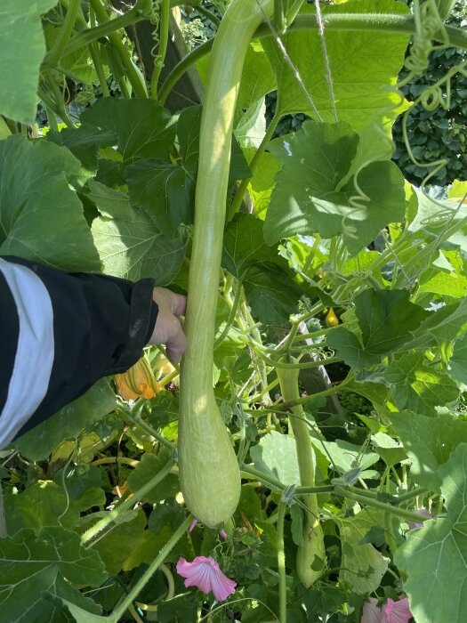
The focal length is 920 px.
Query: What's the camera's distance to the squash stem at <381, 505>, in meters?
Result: 1.273 m
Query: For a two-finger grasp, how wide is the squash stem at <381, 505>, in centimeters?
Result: 1.0 cm
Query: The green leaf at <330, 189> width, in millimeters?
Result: 167 mm
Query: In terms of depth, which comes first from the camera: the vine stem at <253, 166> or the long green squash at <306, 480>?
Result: The vine stem
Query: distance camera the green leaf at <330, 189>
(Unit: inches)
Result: 47.4 in
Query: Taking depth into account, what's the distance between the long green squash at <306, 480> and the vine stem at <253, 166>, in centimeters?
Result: 56.2 cm
